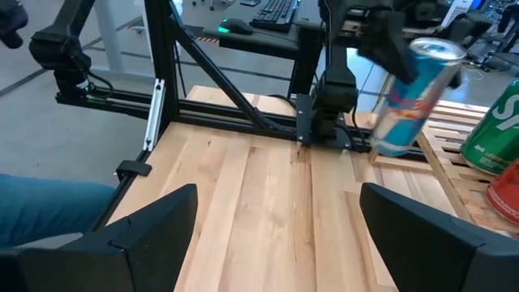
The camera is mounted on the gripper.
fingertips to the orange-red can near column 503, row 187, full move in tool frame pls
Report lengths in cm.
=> The hand-frame displacement from the fingertips to the orange-red can near column 503, row 187 is 26.0cm to the right, 8.5cm down and 15.5cm forward.
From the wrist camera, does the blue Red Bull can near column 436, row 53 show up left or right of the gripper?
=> Confirmed: right.
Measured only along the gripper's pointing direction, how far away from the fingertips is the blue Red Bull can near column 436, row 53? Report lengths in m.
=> Still 0.183m.
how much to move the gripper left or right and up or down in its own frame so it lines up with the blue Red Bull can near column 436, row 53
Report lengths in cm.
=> Move the gripper 17.0cm to the right and 5.2cm up.
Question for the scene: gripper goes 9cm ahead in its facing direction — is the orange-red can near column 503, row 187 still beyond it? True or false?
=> true
